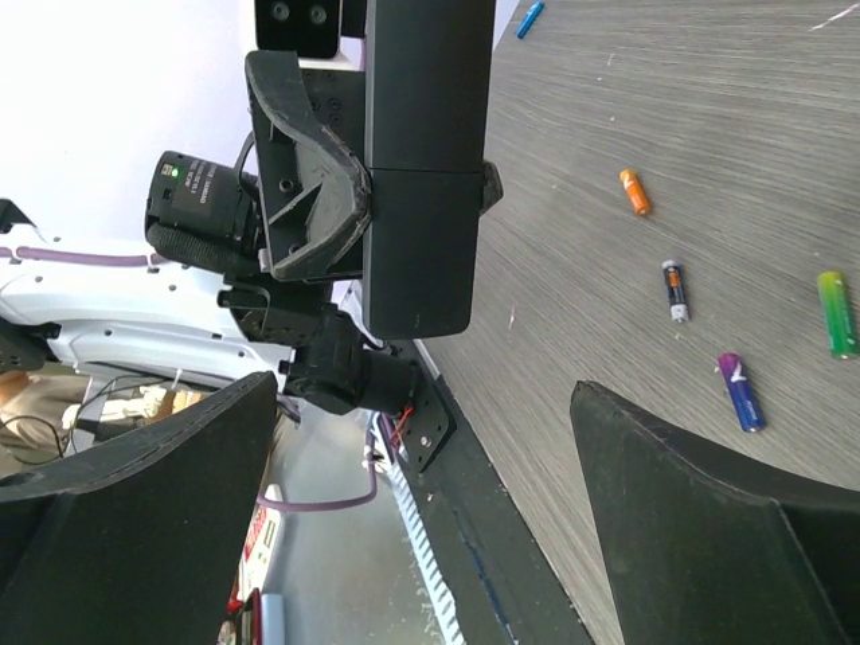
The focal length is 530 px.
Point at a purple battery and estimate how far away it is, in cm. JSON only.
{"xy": [750, 417], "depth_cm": 26.7}
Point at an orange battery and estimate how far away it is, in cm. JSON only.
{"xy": [628, 178], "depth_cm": 38.8}
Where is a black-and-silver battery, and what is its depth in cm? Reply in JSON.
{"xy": [679, 309], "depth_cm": 32.1}
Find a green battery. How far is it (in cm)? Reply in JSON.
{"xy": [831, 285], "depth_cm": 25.3}
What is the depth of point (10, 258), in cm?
36.6
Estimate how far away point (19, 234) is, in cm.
37.7
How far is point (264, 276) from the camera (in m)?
0.353
